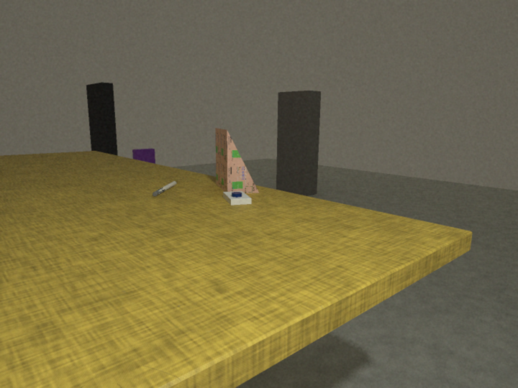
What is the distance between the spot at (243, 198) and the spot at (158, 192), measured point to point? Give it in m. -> 0.18
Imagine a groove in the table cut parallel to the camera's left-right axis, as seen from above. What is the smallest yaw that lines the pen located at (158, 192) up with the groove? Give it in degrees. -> 85
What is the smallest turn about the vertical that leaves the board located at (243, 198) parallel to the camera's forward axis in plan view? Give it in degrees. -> 17
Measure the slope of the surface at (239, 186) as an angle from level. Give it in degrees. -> 90
